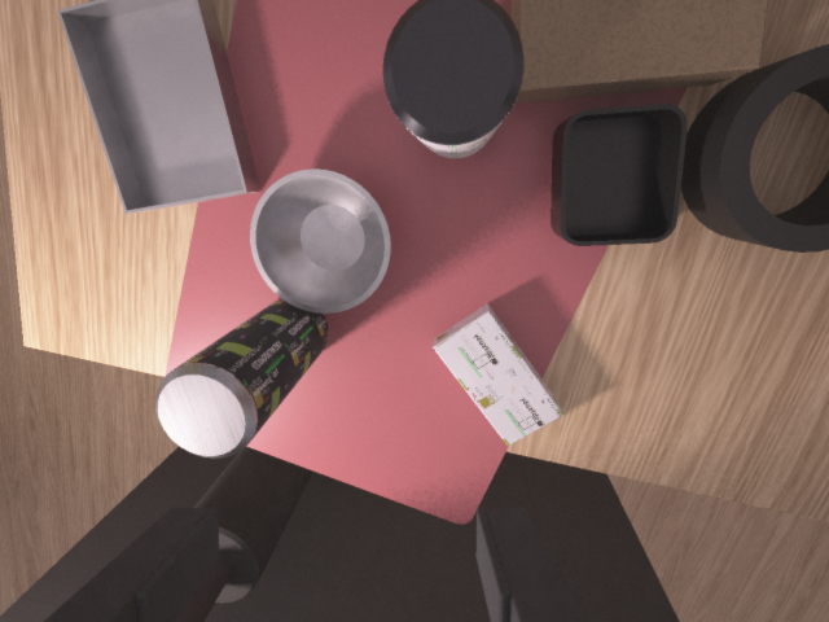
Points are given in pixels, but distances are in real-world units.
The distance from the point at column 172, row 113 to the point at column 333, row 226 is 134 millimeters.
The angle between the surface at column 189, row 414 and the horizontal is 0°.
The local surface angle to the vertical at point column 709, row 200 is 0°.
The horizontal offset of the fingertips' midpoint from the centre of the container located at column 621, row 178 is 138 millimeters.
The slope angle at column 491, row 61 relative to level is 0°.
